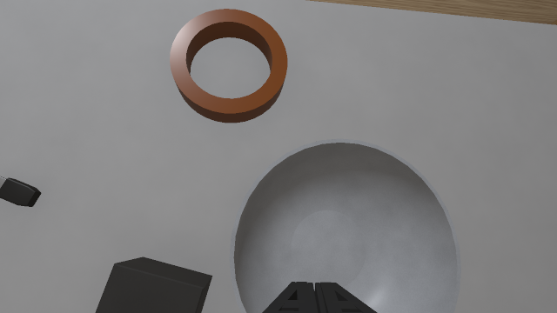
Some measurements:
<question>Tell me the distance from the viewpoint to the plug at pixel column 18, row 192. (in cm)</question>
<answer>Estimated at 24.5 cm.</answer>
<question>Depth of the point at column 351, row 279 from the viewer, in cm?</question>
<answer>It's about 26.4 cm away.</answer>
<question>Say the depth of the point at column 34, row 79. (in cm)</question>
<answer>Depth: 27.8 cm.</answer>
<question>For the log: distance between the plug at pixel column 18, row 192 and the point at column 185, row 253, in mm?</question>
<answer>About 137 mm apart.</answer>
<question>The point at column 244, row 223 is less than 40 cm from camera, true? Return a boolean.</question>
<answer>true</answer>
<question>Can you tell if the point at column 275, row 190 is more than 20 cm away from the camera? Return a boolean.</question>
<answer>true</answer>
